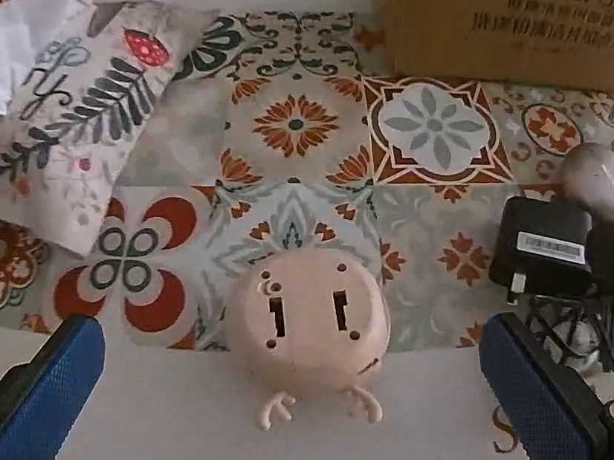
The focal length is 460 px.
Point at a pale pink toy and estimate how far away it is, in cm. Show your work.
Position in the image: (306, 317)
Endpoints: (229, 342), (389, 332)
Size in the image = sqrt((389 - 229)^2 + (342 - 332)^2) = 160 px
Real size: about 6.6 cm
Depth = focal length * real size / size in the image = 460 * 6.6 / 160 = 19.0 cm
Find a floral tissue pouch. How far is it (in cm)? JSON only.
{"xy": [42, 166], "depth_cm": 21.0}
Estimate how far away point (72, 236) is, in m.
0.207
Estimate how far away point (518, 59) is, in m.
0.301
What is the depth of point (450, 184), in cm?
26.3
